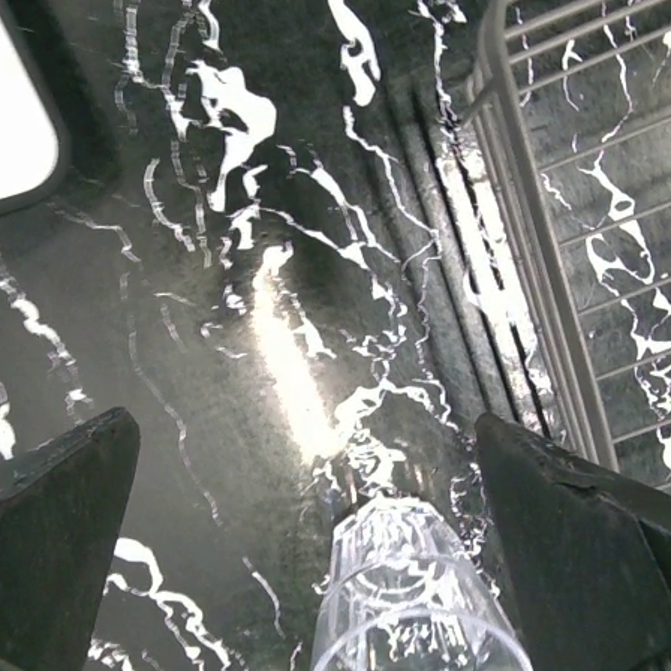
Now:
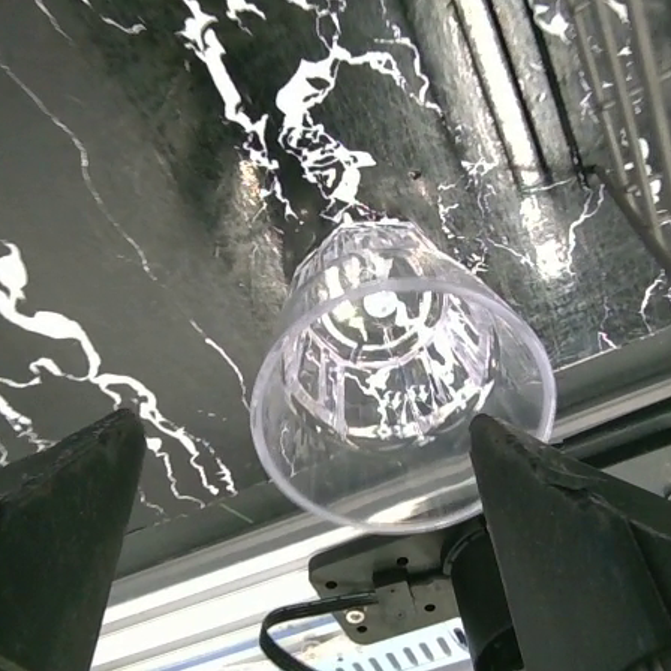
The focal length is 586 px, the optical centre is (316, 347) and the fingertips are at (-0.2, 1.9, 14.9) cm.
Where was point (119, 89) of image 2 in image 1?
[219, 390]
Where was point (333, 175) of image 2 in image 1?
[372, 465]
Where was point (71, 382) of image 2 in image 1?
[133, 596]
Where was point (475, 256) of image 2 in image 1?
[476, 530]
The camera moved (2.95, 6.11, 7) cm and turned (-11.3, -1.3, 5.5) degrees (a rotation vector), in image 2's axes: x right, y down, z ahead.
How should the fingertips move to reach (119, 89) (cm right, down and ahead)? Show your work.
Same point in image 1: (219, 390)
Lens distortion: small
With the camera's turn undone = (219, 390) rotated by (11.3, 1.3, -5.5) degrees = (231, 283)
Disparity in y = 283 - 89 = 194 px
Pixels from centre = 283 - 347 = -64 px
Depth = (focal length × move down - pixels from centre × move ahead) / disparity = (586 × 6.11 - (-64) × 7) / 194 = (3580.46 - (-448)) / 194 = 4028.46 / 194 = 20.8 cm
Right of the camera ≈ -7.1 cm
Down from the camera ≈ -9.3 cm
Offset = (right, down, depth) - fingertips = (-7.1, -9.3, 20.8) - (-0.2, 1.9, 14.9) = (-6.9, -11.2, 5.9) cm
Between the fingers? no
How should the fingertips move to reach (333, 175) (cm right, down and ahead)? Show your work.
Same point in image 1: (372, 465)
Lens distortion: small
With the camera's turn undone = (372, 465) rotated by (11.3, 1.3, -5.5) degrees = (390, 342)
Disparity in y = 342 - 175 = 167 px
Pixels from centre = 342 - 347 = -5 px
Depth = (focal length × move down - pixels from centre × move ahead) / disparity = (586 × 6.11 - (-5) × 7) / 167 = (3580.46 - (-35)) / 167 = 3615.46 / 167 = 21.6 cm
Right of the camera = (x - centre x) × depth / focal length = (333 - 316) × 21.6 / 586 = 0.6 cm
Down from the camera = (y - centre y) × depth / focal length = (175 - 347) × 21.6 / 586 = -6.3 cm
Offset = (right, down, depth) - fingertips = (0.6, -6.3, 21.6) - (-0.2, 1.9, 14.9) = (0.8, -8.2, 6.7) cm
Between the fingers? no
